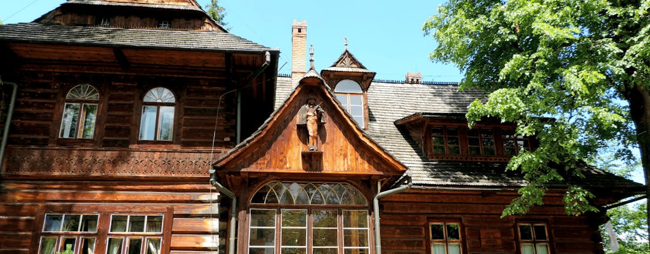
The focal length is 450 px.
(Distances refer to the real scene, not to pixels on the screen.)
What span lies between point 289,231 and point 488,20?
8094 millimetres

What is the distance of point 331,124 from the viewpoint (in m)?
10.2

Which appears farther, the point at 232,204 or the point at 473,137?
the point at 473,137

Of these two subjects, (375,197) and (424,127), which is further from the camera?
(424,127)

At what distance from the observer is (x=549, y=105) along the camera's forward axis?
10477 mm

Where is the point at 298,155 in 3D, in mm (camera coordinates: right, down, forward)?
(-592, 633, 9789)

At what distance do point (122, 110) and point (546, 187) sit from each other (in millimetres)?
11194

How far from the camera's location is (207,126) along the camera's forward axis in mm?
11195

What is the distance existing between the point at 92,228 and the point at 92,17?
6060mm

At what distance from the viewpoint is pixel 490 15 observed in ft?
40.0

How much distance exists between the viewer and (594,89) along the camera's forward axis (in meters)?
9.96

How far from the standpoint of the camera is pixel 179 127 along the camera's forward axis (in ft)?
36.4

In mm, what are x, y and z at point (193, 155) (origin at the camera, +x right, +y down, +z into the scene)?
(-3158, 681, 10758)

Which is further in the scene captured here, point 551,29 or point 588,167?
point 588,167

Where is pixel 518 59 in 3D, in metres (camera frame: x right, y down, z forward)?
(4.59, -1.60, 10.56)

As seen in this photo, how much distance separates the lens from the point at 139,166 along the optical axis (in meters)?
10.5

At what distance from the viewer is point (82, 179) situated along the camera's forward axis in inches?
406

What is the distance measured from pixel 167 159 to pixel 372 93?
8031mm

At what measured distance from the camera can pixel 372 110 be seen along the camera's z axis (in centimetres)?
1503

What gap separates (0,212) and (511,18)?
1259 centimetres

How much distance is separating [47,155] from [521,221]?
40.0 feet
